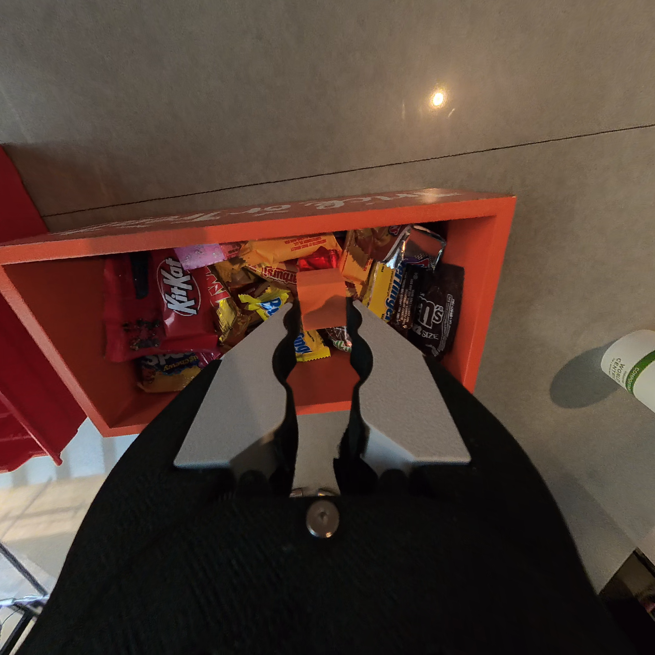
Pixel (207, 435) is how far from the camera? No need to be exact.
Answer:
7 cm
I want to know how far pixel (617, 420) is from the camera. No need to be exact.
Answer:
37 cm
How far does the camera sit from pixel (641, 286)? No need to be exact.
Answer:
27 cm
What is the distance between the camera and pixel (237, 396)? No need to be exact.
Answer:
8 cm
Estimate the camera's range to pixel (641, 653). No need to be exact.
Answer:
319 cm
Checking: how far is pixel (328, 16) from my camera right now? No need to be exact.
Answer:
17 cm
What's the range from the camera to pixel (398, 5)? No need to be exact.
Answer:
17 cm
